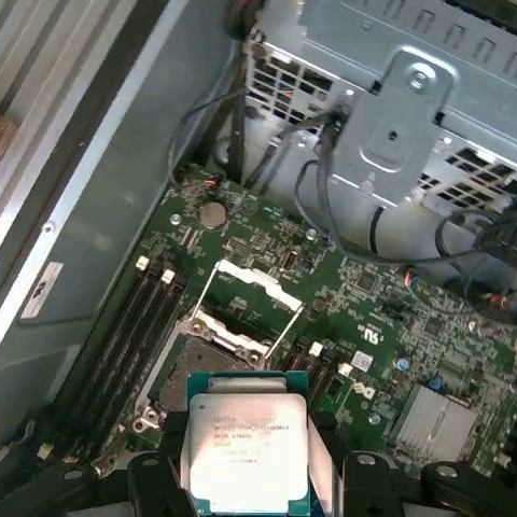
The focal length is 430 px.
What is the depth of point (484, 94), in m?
0.24
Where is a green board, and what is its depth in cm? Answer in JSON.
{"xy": [361, 309], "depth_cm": 31.2}
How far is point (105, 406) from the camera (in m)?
0.31
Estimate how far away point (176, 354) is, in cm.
31.0
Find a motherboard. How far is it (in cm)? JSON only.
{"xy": [416, 381], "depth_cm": 30.7}
